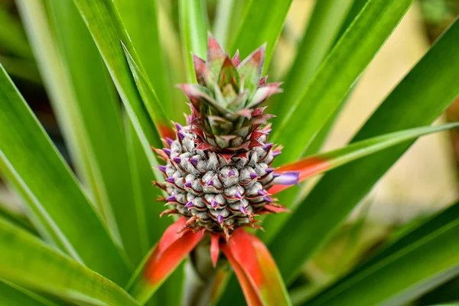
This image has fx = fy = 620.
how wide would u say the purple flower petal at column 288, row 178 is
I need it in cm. ~0.8 centimeters
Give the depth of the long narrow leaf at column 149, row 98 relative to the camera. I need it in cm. ~39.2 centimeters
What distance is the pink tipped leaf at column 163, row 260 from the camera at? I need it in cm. ~39.9 centimeters
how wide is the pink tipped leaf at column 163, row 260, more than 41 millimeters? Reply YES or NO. NO
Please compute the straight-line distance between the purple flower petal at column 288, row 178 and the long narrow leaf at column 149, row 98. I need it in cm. ~10.1 centimeters
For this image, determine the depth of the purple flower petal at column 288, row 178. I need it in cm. ~39.4 centimeters
